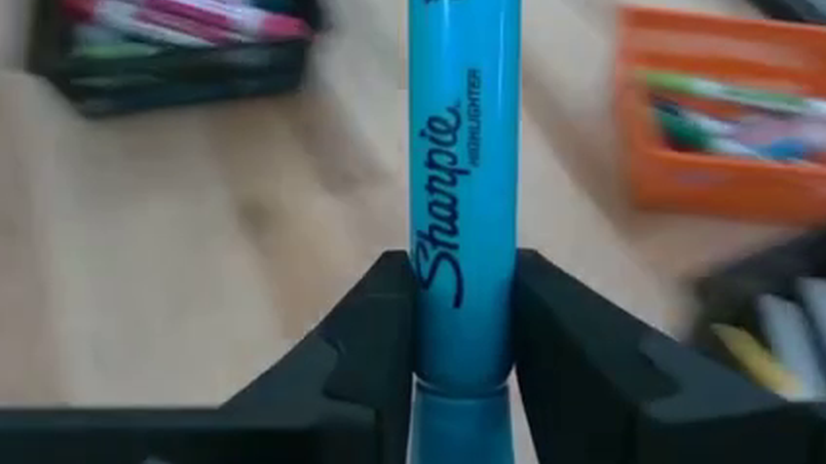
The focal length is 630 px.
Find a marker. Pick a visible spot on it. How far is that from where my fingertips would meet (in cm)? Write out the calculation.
Where the fingertips would meet: at (462, 273), depth ≈ 10.9 cm
Marker: at (460, 82), depth ≈ 8.8 cm
Forward = object depth - fingertip depth = 8.8 - 10.9 = -2.1 cm
Right of the fingertips ≈ -0.2 cm
Down from the fingertips ≈ -3.0 cm
Distance = sqrt(forward^2 + right^2 + down^2) = sqrt((-2.1)^2 + (-0.2)^2 + (-3.0)^2) = 3.7 cm
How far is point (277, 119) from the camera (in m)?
0.359
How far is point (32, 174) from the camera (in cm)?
32.1
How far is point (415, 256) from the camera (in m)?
0.094
